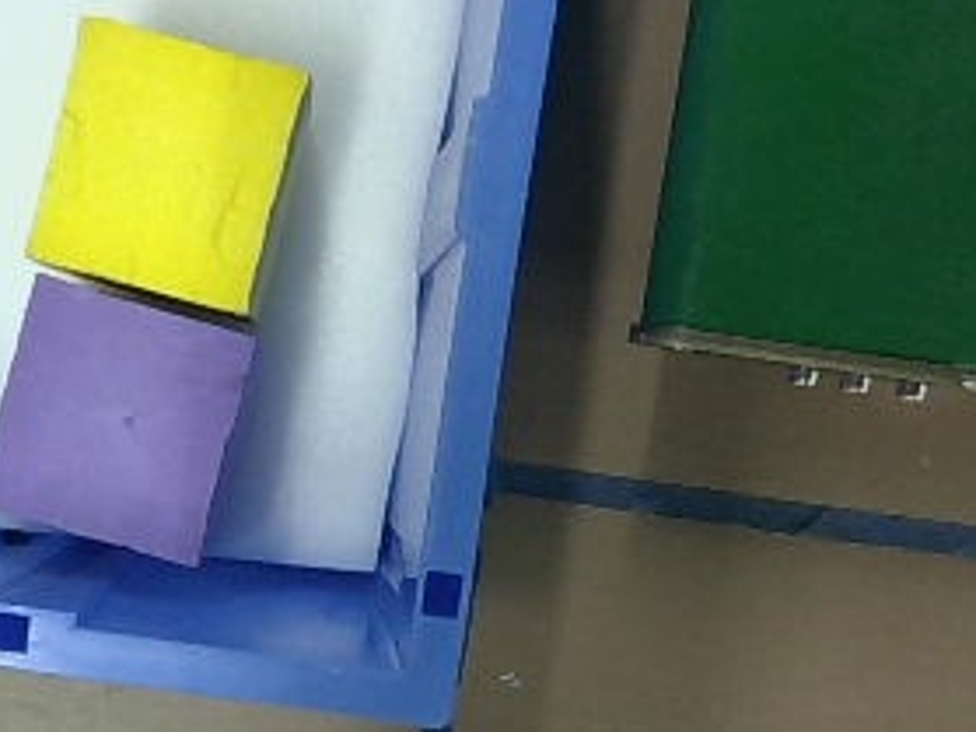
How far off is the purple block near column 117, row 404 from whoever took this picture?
Depth: 40.6 cm.

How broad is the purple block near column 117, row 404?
5.7 cm

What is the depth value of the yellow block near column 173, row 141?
Around 40.5 cm.

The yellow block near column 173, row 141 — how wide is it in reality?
Roughly 5.8 cm.

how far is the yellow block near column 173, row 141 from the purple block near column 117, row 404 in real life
Around 6.7 cm.

